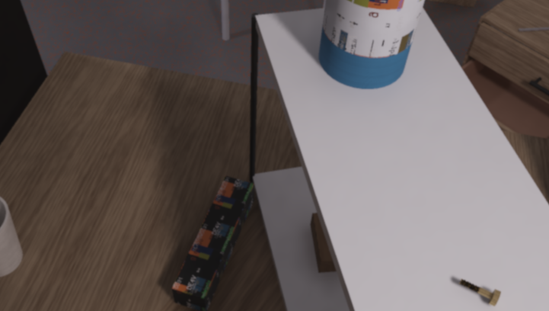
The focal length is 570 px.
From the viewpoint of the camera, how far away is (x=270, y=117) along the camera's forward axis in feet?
3.038

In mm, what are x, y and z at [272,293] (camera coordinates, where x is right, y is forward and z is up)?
(-2, 730, -177)

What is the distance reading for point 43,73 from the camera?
1066 millimetres

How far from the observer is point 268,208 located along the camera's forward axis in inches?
31.37

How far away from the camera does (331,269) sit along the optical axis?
0.732m

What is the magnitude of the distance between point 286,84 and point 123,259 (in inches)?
14.11

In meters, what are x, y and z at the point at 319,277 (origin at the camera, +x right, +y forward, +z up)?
(0.058, 0.733, -0.157)

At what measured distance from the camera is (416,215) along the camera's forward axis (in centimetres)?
45.8

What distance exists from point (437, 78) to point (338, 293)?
307 mm

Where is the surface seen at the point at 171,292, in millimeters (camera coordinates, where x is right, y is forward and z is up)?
(-131, 725, -175)

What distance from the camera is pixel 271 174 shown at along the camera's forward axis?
0.835 metres

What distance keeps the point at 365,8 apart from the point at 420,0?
0.167 ft

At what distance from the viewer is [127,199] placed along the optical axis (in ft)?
2.666

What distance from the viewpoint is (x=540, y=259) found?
43.7cm

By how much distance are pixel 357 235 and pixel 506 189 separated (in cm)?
14.1

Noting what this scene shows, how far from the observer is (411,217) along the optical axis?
1.498ft

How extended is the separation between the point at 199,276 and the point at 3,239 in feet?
0.777
